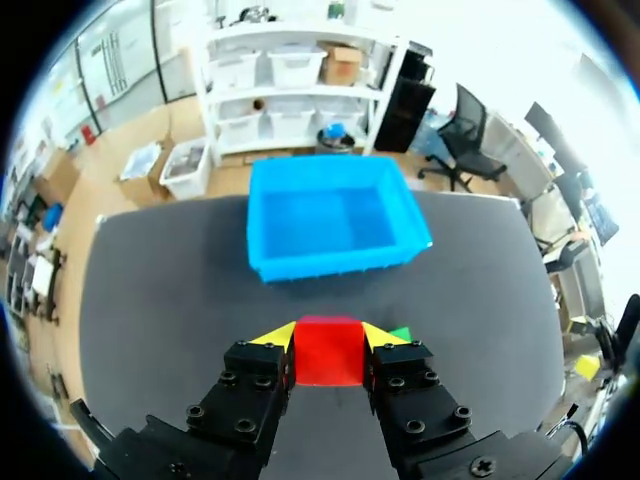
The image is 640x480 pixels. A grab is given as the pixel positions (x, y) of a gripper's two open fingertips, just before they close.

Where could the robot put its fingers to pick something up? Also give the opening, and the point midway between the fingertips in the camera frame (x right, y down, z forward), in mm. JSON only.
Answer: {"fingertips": [[339, 250], [345, 279]], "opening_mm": 40, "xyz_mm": [16, 24, 259]}

